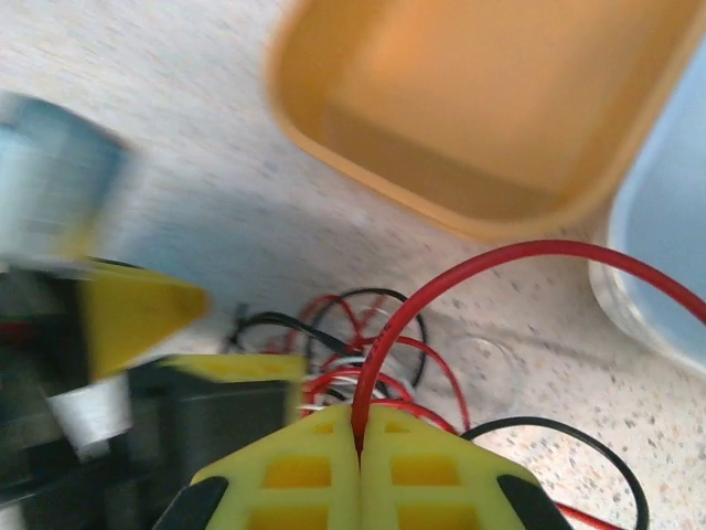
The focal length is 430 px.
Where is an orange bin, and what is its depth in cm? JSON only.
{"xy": [499, 116], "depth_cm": 23.8}
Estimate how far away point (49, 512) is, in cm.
11.1
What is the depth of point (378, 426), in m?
0.080
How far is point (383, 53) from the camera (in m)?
0.257
